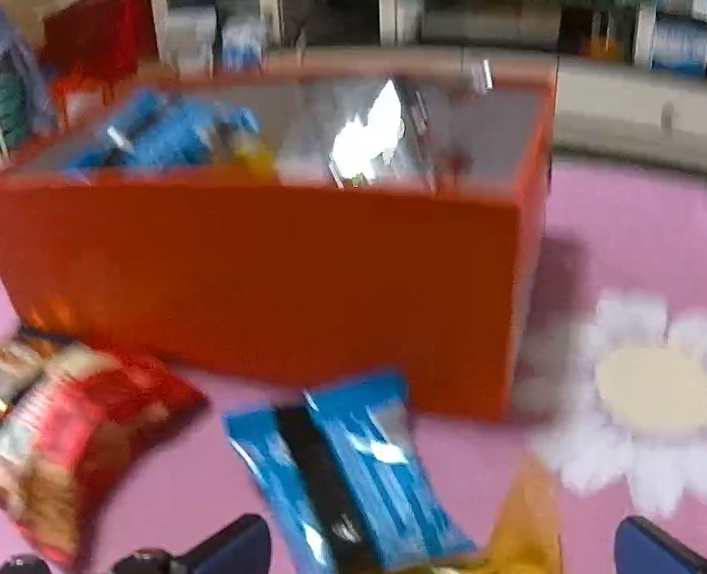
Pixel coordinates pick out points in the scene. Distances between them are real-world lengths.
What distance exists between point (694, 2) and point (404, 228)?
4.775ft

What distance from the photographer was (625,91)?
1.284 m

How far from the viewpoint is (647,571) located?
0.098m

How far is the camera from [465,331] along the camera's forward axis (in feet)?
0.669

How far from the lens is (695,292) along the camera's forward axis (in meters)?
0.290

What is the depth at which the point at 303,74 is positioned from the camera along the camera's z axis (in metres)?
0.350

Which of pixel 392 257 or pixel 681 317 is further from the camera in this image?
pixel 681 317

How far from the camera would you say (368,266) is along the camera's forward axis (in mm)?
202

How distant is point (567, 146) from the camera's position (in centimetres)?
144.1

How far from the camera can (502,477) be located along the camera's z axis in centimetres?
20.5

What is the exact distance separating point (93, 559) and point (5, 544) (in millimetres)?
50

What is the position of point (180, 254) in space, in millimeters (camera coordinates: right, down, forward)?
(-70, -14, 230)

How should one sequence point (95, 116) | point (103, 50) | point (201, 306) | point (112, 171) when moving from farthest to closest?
point (103, 50) > point (95, 116) > point (112, 171) > point (201, 306)

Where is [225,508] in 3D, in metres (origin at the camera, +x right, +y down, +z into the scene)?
(-0.051, 0.081, 0.208)

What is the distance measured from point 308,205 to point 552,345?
0.459 feet

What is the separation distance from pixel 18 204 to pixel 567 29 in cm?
146.6

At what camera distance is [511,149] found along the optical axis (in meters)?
0.324

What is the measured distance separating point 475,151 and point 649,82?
119.5 cm

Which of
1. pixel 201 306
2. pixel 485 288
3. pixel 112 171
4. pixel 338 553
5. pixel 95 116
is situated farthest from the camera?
pixel 95 116

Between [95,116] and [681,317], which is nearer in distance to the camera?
[681,317]

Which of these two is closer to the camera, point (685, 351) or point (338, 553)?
point (338, 553)

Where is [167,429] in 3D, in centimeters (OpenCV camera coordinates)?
(-8.3, 5.9, 24.4)

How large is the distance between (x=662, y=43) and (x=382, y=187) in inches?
54.99
